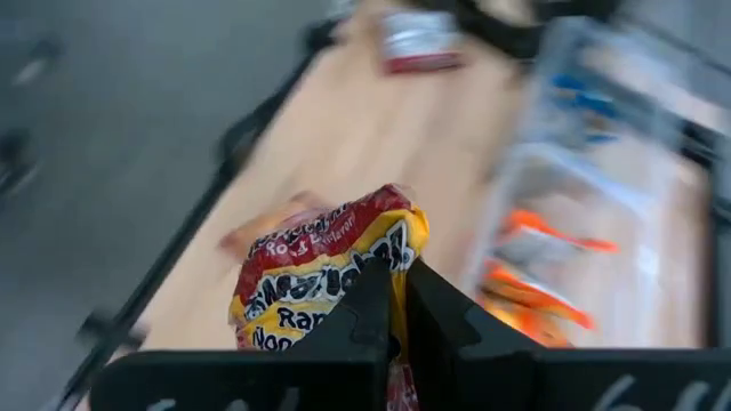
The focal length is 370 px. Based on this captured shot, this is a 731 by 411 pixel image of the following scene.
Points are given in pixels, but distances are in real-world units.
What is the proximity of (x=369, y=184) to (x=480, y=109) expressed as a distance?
0.804 ft

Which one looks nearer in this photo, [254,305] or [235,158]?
[254,305]

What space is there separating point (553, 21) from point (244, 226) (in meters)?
0.642

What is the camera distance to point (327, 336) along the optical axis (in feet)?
0.200

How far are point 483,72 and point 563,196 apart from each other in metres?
0.249

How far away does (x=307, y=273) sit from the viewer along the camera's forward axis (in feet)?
0.383

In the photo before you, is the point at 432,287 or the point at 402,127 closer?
the point at 432,287

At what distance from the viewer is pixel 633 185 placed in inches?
24.80

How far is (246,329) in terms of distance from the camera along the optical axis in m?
0.126

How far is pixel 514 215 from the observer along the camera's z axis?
1.804 feet

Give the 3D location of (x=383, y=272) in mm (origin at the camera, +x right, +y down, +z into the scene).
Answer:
(5, 16, 93)

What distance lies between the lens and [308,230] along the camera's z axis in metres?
0.122

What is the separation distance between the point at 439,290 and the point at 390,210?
3.0 cm

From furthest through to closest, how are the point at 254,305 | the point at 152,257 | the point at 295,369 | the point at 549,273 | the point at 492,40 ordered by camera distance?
the point at 492,40, the point at 549,273, the point at 152,257, the point at 254,305, the point at 295,369

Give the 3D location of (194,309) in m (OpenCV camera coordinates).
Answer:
(-0.186, 0.114, 0.407)

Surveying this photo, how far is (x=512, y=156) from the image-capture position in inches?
23.01

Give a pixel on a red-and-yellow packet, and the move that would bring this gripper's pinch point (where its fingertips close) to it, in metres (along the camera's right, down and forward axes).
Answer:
(326, 280), offset (-0.022, 0.004, 0.004)

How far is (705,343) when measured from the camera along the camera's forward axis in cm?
55.9
